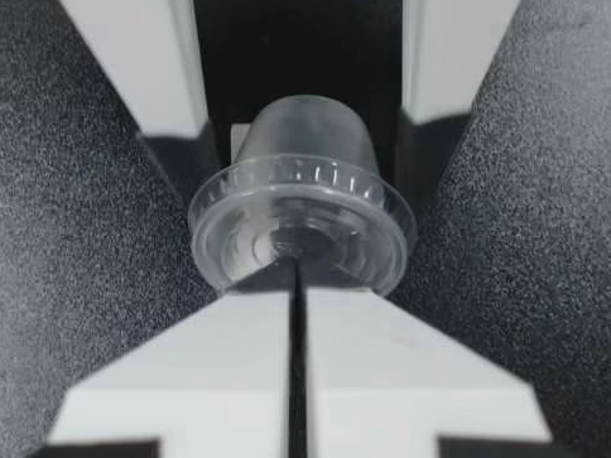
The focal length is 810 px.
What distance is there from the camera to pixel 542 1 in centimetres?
20.4

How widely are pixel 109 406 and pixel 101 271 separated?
123 millimetres

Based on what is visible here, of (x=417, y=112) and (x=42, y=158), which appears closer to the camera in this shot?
(x=417, y=112)

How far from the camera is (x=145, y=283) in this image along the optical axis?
0.596 feet

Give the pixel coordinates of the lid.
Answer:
(301, 231)

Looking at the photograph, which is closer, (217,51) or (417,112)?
(417,112)

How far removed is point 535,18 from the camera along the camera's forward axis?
20.2 centimetres

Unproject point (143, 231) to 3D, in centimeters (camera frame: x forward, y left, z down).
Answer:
(18.5, 3.7, 0.1)

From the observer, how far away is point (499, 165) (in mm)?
191

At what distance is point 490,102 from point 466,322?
0.178 ft

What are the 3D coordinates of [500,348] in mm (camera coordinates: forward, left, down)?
(178, -43, 27)

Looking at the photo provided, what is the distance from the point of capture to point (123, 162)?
0.190 m

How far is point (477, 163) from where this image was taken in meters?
0.191

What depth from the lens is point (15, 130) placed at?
192 mm

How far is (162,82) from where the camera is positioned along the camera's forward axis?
12.7 cm

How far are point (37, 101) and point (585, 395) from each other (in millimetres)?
144

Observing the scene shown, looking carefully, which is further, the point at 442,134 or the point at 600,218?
the point at 600,218

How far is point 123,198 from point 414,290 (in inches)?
2.78
